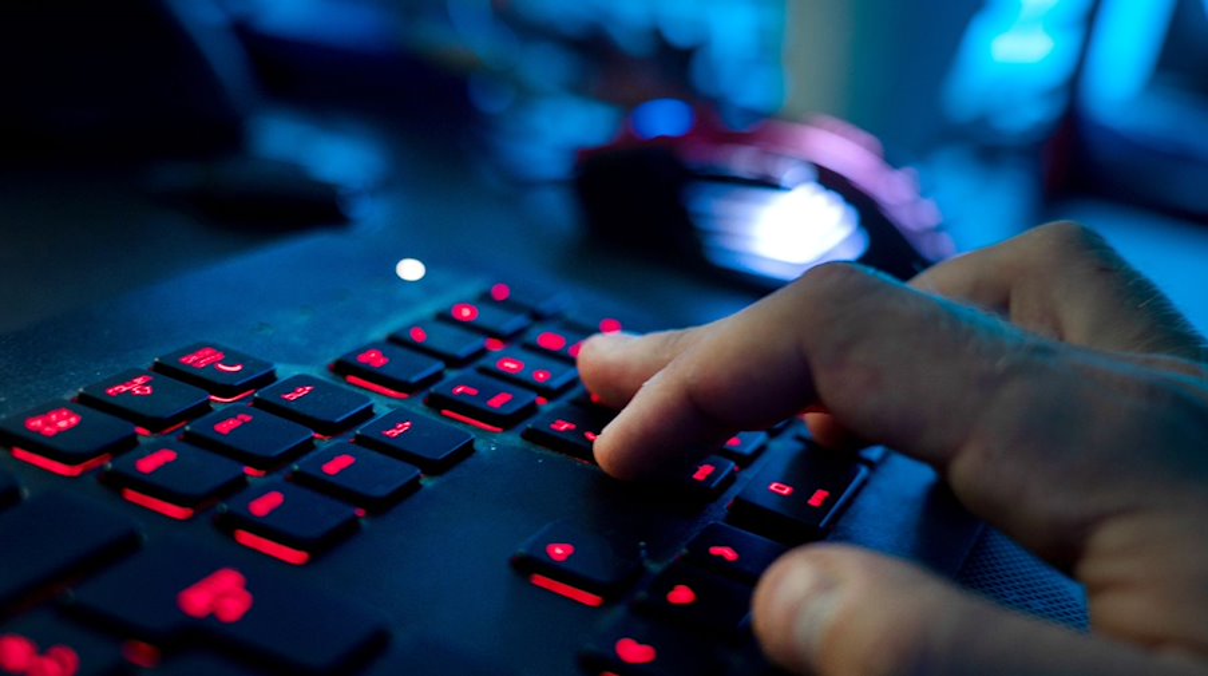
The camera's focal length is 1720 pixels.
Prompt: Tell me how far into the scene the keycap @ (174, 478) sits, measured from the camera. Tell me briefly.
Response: The depth of the keycap @ (174, 478) is 21.7 cm.

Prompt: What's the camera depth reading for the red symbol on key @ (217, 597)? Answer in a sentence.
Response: Seen from the camera, the red symbol on key @ (217, 597) lies at a depth of 19.7 cm.

